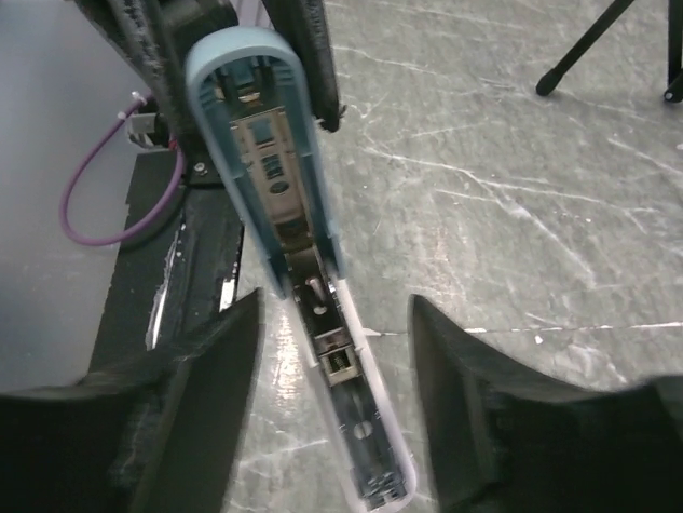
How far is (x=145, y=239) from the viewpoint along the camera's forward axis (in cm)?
41.1

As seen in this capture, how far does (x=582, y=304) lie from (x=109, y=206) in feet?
1.493

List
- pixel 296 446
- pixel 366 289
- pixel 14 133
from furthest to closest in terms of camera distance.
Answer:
pixel 14 133
pixel 366 289
pixel 296 446

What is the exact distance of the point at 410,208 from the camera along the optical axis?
0.405 meters

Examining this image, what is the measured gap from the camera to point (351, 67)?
0.500 meters

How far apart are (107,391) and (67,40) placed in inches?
26.65

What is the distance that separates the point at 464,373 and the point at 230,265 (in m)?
0.338

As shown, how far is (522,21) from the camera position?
1.671 feet

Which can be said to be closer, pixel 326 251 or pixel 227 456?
pixel 227 456

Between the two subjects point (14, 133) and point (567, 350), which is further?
point (14, 133)

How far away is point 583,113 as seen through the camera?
0.437 m

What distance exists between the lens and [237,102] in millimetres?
105

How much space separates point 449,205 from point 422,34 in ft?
0.824

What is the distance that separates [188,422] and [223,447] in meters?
0.028

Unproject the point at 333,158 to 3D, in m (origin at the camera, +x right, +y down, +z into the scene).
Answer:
(-0.008, -0.102, 0.442)

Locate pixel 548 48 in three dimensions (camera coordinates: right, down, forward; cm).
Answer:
(24.1, -24.3, 48.5)

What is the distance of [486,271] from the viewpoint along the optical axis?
370mm

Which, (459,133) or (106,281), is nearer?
(106,281)

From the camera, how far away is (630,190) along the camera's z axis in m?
0.391

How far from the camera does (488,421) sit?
0.213 ft

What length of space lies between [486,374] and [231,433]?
0.233ft

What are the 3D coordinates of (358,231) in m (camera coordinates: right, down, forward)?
(0.016, -0.023, 0.400)

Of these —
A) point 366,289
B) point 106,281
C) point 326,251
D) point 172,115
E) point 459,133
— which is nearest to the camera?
point 172,115
